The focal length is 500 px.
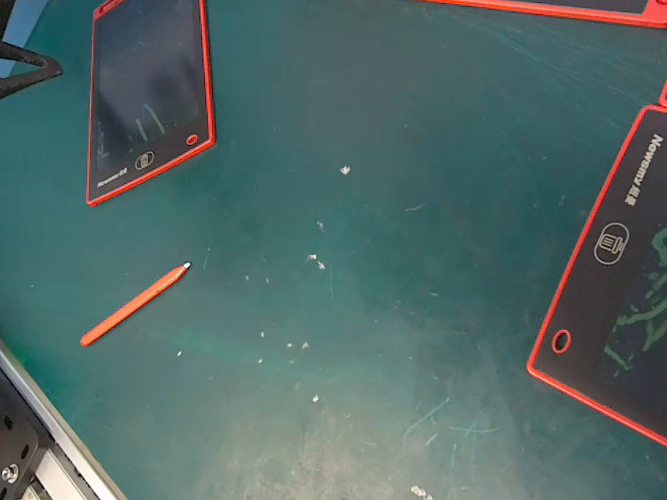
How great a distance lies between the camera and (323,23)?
1.293ft

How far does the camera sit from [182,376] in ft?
1.174

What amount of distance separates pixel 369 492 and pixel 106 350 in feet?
0.797

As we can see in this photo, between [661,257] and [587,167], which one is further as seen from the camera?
[587,167]

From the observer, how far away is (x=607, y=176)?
268 millimetres

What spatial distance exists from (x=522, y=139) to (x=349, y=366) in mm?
161

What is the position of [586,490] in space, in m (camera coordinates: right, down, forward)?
(0.118, 0.105, 0.232)

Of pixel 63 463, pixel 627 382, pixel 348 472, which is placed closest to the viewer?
pixel 627 382

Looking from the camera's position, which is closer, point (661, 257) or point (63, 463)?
point (661, 257)

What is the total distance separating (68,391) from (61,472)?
5.8 centimetres

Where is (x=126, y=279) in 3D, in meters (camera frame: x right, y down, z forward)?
(-0.170, 0.023, 0.412)

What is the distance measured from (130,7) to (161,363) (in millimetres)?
357

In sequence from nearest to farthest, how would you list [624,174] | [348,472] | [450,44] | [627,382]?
[627,382]
[624,174]
[348,472]
[450,44]

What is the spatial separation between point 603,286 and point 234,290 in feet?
0.762

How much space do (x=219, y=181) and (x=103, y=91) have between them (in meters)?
0.201

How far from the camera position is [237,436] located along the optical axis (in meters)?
0.324

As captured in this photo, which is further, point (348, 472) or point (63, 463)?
point (63, 463)

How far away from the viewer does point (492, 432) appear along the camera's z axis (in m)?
0.257

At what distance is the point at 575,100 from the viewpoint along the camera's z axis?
11.33 inches

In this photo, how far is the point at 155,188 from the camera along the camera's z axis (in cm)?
42.7

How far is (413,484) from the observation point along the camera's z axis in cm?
26.6

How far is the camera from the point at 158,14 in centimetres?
49.8

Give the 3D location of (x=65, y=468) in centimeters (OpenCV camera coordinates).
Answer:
(-20.9, 15.9, 38.6)
